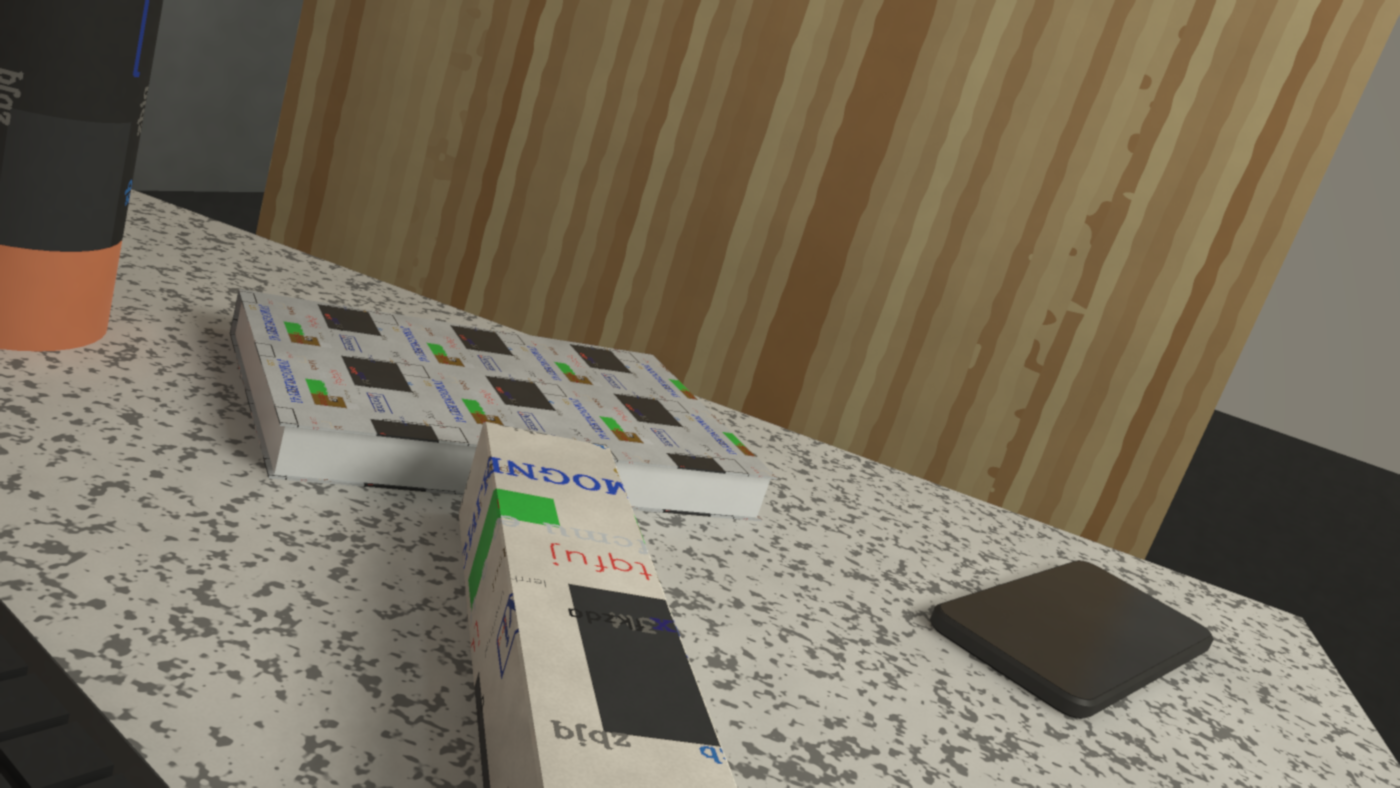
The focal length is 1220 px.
From where this photo was taken, how far away is the phone at pixel (x=1072, y=635) in m? Roughly is fine. Number only.
Answer: 0.49
So is the book at pixel (x=457, y=378) further from the camera than 0.27 m, would you say?
Answer: Yes
Can you estimate how far the book at pixel (x=457, y=378) is from the phone at pixel (x=1072, y=635) in m? Roughly is fine. Number only.
Answer: 0.27
